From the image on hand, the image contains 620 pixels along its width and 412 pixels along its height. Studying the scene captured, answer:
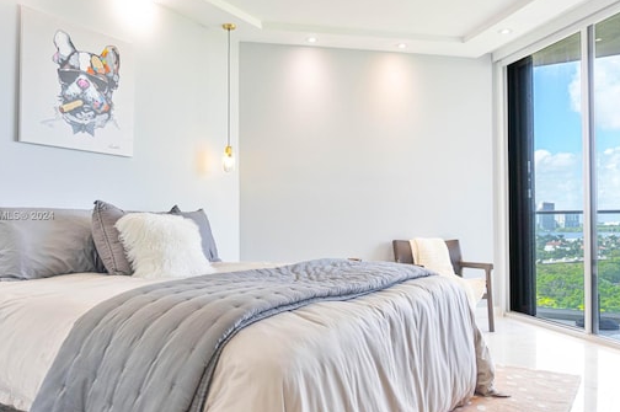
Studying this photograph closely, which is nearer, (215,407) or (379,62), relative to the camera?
(215,407)

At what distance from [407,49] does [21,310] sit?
13.8ft

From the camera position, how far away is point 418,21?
4289 mm

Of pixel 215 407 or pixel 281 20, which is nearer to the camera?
pixel 215 407

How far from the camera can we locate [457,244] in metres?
4.81

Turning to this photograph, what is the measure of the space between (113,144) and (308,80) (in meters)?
2.11

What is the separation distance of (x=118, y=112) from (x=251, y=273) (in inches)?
70.4

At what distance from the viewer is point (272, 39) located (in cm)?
446

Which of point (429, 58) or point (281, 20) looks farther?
point (429, 58)

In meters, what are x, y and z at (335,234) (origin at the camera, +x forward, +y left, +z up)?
(4.66, -0.24, -0.28)

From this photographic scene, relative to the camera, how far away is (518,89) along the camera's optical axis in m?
5.00

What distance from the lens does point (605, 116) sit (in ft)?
13.1

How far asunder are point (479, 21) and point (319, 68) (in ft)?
4.87

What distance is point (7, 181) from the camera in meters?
2.62

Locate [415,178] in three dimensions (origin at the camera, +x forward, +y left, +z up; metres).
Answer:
(4.93, -1.07, 0.27)

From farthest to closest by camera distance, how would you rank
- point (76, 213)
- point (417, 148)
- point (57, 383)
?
1. point (417, 148)
2. point (76, 213)
3. point (57, 383)

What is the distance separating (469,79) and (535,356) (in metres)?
2.90

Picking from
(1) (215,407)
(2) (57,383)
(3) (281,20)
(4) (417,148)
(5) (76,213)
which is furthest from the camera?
(4) (417,148)

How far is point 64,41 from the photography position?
9.58ft

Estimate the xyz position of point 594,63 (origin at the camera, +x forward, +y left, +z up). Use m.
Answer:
(4.08, -2.36, 1.18)

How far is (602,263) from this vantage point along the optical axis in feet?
13.0

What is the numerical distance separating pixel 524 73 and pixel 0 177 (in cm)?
469

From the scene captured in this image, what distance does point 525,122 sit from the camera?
4.88 metres
